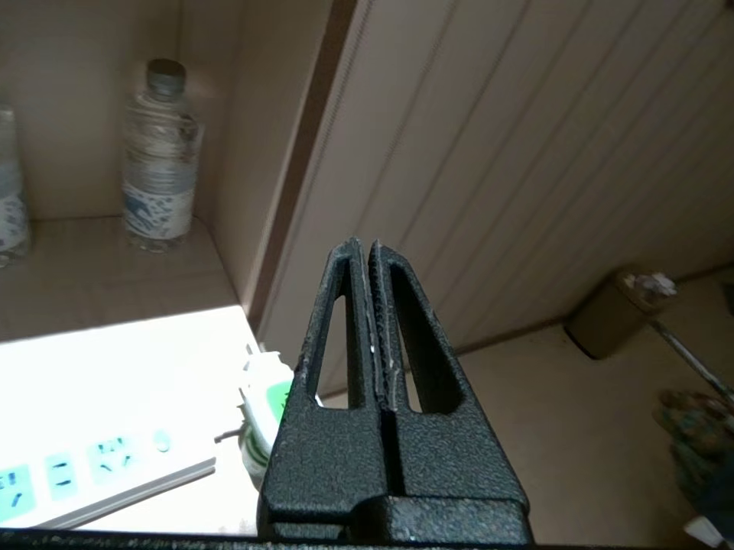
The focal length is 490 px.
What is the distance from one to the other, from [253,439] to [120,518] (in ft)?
0.373

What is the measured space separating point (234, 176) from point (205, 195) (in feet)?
0.300

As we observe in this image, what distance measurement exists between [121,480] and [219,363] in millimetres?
150

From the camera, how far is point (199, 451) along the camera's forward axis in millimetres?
376

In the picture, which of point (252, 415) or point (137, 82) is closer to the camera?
point (252, 415)

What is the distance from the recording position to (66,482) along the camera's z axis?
321 millimetres

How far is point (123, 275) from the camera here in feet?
1.634

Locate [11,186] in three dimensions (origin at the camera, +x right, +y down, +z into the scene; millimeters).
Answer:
(-308, -77, 391)

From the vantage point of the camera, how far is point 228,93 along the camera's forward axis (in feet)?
1.561

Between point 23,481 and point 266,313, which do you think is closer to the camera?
point 23,481

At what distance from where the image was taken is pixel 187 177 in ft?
1.509

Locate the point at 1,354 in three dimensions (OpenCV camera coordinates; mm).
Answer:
(-322, 70, 397)

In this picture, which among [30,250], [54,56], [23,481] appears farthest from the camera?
[30,250]

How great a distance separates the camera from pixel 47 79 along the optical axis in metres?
0.397

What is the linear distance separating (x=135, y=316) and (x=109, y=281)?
0.054 m

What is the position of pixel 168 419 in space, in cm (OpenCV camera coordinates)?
(-17.1, 12.4, 40.3)

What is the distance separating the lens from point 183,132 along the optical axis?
42.0cm

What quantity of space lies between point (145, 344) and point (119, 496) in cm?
15.8

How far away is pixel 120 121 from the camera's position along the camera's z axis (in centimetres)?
45.7

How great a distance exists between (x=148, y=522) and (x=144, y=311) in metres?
0.207

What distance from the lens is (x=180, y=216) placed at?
501mm

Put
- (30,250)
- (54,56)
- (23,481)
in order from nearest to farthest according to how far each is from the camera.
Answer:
(23,481), (54,56), (30,250)

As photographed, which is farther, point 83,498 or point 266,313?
point 266,313
